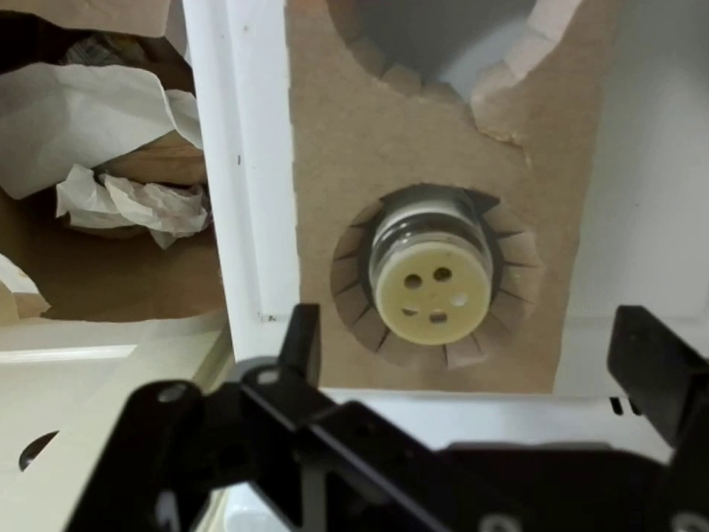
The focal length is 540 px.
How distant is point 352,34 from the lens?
18.2 centimetres

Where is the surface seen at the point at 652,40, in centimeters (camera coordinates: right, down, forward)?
(13.5, -10.2, 24.4)

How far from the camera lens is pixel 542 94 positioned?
180 mm

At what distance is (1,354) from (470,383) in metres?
0.940

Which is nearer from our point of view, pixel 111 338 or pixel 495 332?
pixel 495 332

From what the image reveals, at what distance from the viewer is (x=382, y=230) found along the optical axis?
0.203 m

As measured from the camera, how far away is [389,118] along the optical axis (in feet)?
0.618

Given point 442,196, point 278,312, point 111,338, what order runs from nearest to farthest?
1. point 442,196
2. point 278,312
3. point 111,338

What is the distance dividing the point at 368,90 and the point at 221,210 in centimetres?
13.7

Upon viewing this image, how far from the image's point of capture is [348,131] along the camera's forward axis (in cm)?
19.2

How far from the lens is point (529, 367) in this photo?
231 mm

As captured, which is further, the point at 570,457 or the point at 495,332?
the point at 495,332

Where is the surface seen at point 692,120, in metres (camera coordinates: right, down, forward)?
(0.162, -0.070, 0.258)

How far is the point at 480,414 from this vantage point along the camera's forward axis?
1.102 ft

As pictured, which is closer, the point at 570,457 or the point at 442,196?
the point at 570,457

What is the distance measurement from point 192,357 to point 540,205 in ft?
1.445

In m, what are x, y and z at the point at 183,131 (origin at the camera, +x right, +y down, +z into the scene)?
(-0.124, -0.097, 0.395)

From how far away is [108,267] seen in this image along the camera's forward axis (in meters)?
0.554

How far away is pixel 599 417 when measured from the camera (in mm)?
329

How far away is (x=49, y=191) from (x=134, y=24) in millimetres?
240

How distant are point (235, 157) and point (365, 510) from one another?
0.752 feet

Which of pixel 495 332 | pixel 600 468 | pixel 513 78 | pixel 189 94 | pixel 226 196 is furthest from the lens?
pixel 189 94

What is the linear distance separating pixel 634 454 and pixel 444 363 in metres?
0.136
